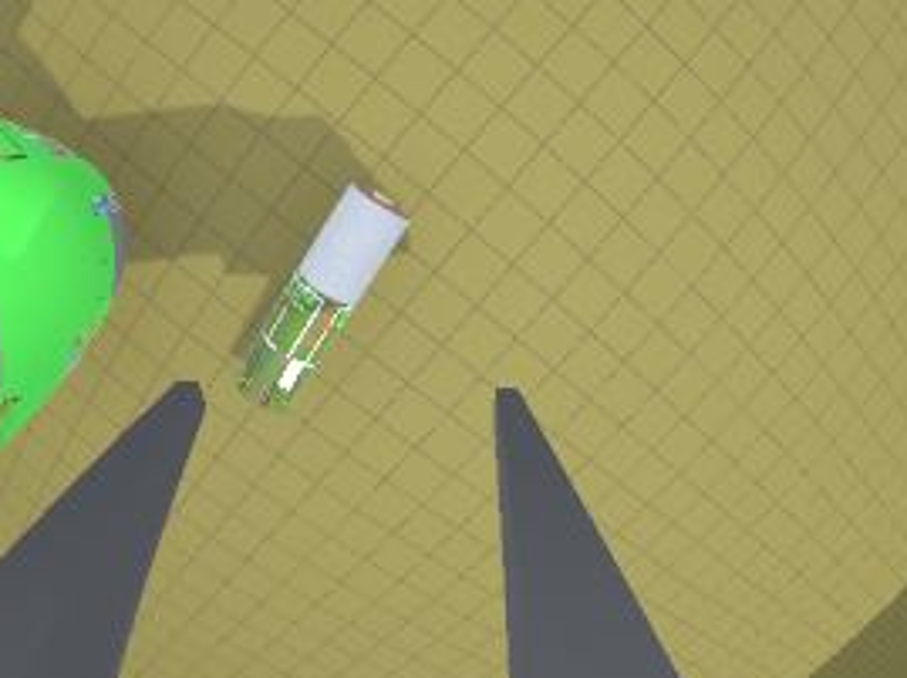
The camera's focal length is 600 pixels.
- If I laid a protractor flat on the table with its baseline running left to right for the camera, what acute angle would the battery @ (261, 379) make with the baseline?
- 56 deg.
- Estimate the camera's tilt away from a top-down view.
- 19 deg.
